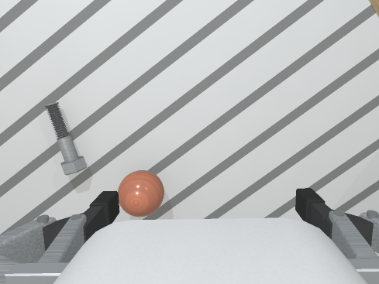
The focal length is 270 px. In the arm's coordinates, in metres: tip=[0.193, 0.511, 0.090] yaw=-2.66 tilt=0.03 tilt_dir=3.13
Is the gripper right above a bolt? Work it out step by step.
Bolt: pixel (65, 143)
Spot straight below the gripper: (203, 156)
Error right in the picture ≈ -0.119 m
Error up in the picture ≈ 0.019 m
Picture right, in the arm's axes = (cos(yaw), sin(yaw)) = (cos(-2.66), sin(-2.66)) = (-0.886, -0.463)
Picture up, in the arm's axes = (-sin(yaw), cos(yaw)) = (0.463, -0.886)
Move = error right * picture right + error up * picture up = -0.119 * (-0.886, -0.463) + 0.019 * (0.463, -0.886) = (0.114, 0.038) m
Target = tip + move = (0.193, 0.511) + (0.114, 0.038) = (0.307, 0.549) m
Length of the move = sqrt(0.114^2 + 0.038^2) = 0.120 m
Lined up (within 0.02 m)? 0.120 >= 0.02, so no
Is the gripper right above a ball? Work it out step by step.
Ball: pixel (140, 193)
Spot straight below the gripper: (203, 156)
Error right in the picture ≈ -0.052 m
Error up in the picture ≈ -0.019 m
Picture right, in the arm's axes = (cos(yaw), sin(yaw)) = (cos(-2.66), sin(-2.66)) = (-0.886, -0.463)
Picture up, in the arm's axes = (-sin(yaw), cos(yaw)) = (0.463, -0.886)
Move = error right * picture right + error up * picture up = -0.052 * (-0.886, -0.463) + (-0.019) * (0.463, -0.886) = (0.037, 0.041) m
Target = tip + move = (0.193, 0.511) + (0.037, 0.041) = (0.230, 0.552) m
Length of the move = sqrt(0.037^2 + 0.041^2) = 0.055 m
Lined up (within 0.02 m)? 0.055 >= 0.02, so no
